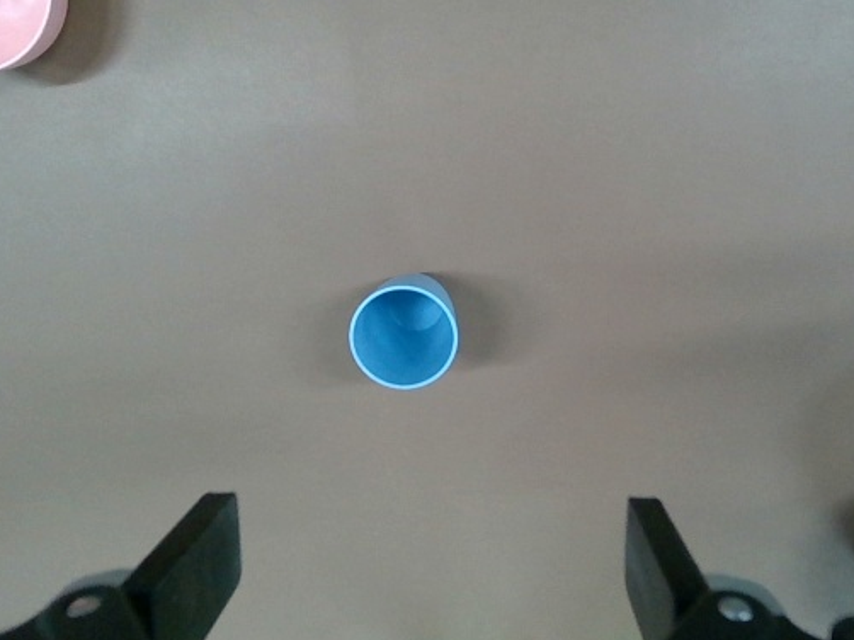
With the gripper as reference, the grey-blue cup at pixel [404, 329] sits to the left.
Depth-wise, along the approach, the grey-blue cup at pixel [404, 329] lies in front of the fingers by 409 millimeters.
